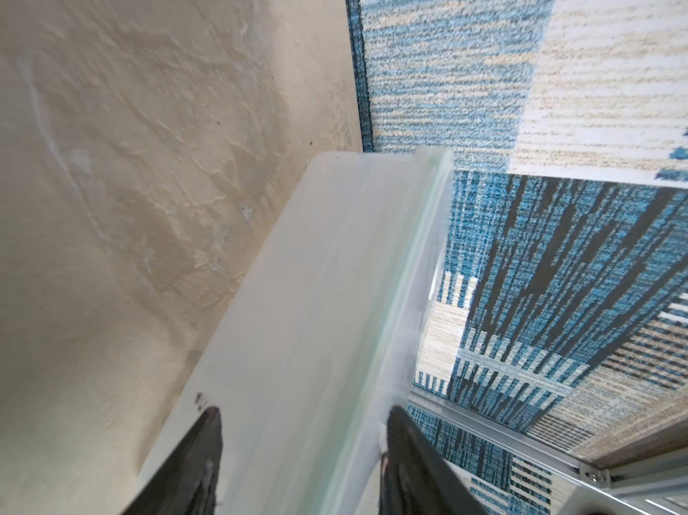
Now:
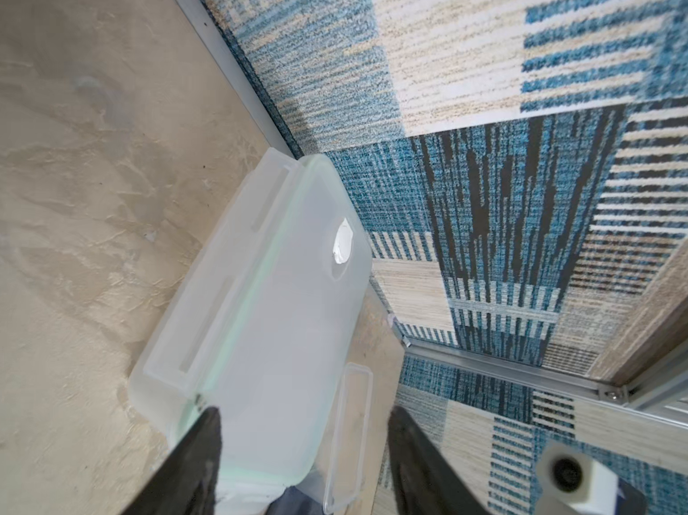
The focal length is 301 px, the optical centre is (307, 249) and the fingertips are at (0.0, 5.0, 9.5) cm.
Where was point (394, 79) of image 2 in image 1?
[528, 106]
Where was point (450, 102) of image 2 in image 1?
[579, 148]
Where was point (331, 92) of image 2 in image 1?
[445, 102]
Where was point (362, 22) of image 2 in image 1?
[525, 31]
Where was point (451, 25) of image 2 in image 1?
[631, 62]
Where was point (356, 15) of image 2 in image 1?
[524, 21]
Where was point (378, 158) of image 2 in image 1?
[461, 188]
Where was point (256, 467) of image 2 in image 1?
out of view
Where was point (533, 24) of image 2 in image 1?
out of view
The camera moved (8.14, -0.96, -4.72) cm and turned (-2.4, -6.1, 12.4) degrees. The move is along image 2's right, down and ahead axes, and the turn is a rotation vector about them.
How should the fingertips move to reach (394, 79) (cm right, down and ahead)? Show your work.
Same point in image 1: (528, 106)
Lens distortion: small
With the camera's turn undone = (528, 106) rotated by (2.4, 6.1, -12.4) degrees = (545, 24)
Disparity in x = 545 − 394 = 151 px
Pixels from centre = 545 − 307 = 238 px
Depth = (focal length × move right − pixels from centre × move ahead) / disparity = (301 × 8.14 − 238 × (-4.72)) / 151 = (2450.14 − (-1123.36)) / 151 = 3573.5 / 151 = 23.7 cm
Right of the camera ≈ 6.9 cm
Down from the camera ≈ -12.7 cm
Offset = (right, down, depth) − fingertips = (6.9, -12.7, 23.7) − (0.0, 5.0, 9.5) = (6.9, -17.7, 14.2) cm
Is that point where the fingertips would close? no
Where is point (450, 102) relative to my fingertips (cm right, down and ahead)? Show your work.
Same point in image 1: (579, 148)
Lens distortion: small
With the camera's turn undone = (579, 148) rotated by (2.4, 6.1, -12.4) degrees = (615, 54)
Disparity in x = 615 − 450 = 165 px
Pixels from centre = 615 − 307 = 308 px
Depth = (focal length × move right − pixels from centre × move ahead) / disparity = (301 × 8.14 − 308 × (-4.72)) / 165 = (2450.14 − (-1453.76)) / 165 = 3903.9 / 165 = 23.7 cm
Right of the camera ≈ 11.3 cm
Down from the camera ≈ -10.9 cm
Offset = (right, down, depth) − fingertips = (11.3, -10.9, 23.7) − (0.0, 5.0, 9.5) = (11.3, -15.9, 14.2) cm
Is that point where the fingertips would close? no
